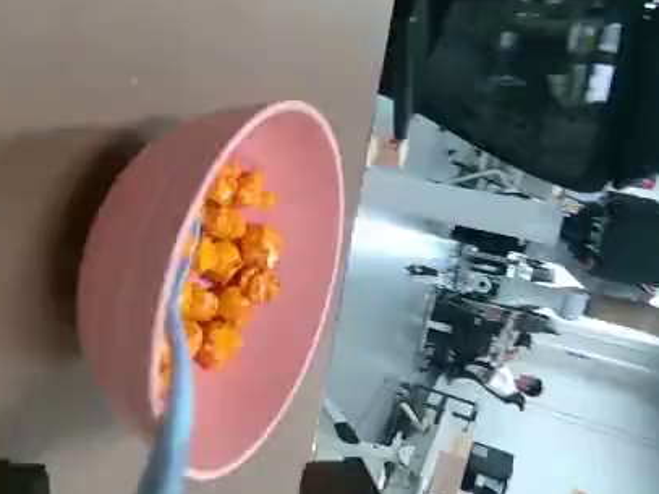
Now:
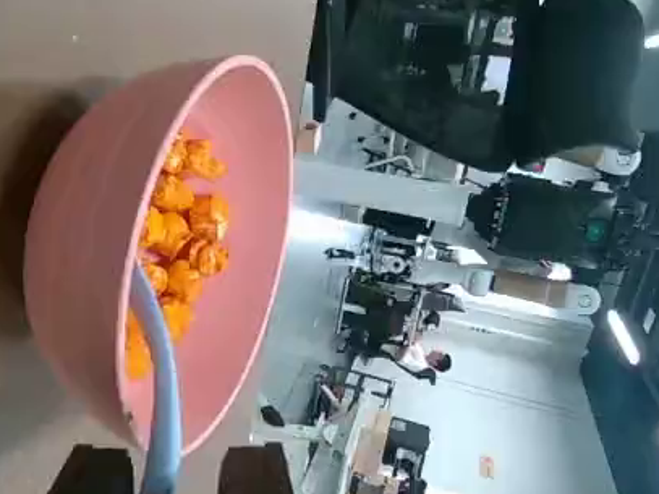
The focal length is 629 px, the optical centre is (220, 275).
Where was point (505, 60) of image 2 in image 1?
[611, 71]
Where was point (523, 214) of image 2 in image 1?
[624, 236]
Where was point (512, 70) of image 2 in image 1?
[614, 84]
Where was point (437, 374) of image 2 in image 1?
[527, 400]
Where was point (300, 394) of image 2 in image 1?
[378, 411]
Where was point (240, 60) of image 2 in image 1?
[286, 105]
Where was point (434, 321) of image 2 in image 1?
[526, 343]
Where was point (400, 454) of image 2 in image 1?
[480, 481]
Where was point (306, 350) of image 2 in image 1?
[387, 366]
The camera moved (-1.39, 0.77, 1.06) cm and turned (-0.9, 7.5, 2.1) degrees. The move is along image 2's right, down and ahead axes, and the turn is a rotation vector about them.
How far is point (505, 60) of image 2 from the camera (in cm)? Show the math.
Match in image 1: (611, 71)
Lens distortion: small
Without the rotation = (611, 71) rotated by (0.9, -7.5, -2.1) degrees = (499, 62)
Parallax in x = 499 − 505 = -6 px, too small to triangulate
Estimated depth ≈ 115.4 cm
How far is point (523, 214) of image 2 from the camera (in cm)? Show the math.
Match in image 1: (624, 236)
Lens distortion: small
Without the rotation = (624, 236) rotated by (0.9, -7.5, -2.1) degrees = (515, 217)
Parallax in x = 515 − 523 = -8 px, too small to triangulate
Estimated depth ≈ 182.9 cm
